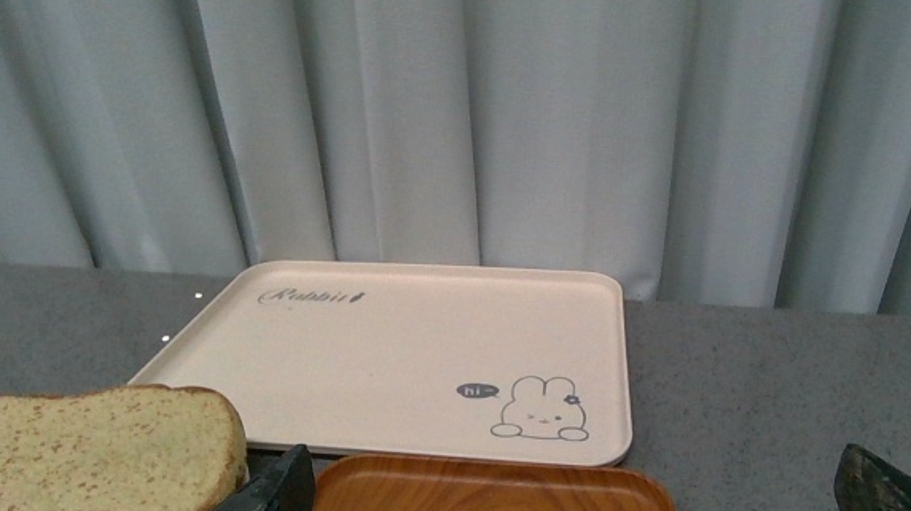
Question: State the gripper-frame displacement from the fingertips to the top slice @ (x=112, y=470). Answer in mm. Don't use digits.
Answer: two hundred fifteen millimetres to the left / one hundred sixty-two millimetres down / one hundred sixty-six millimetres forward

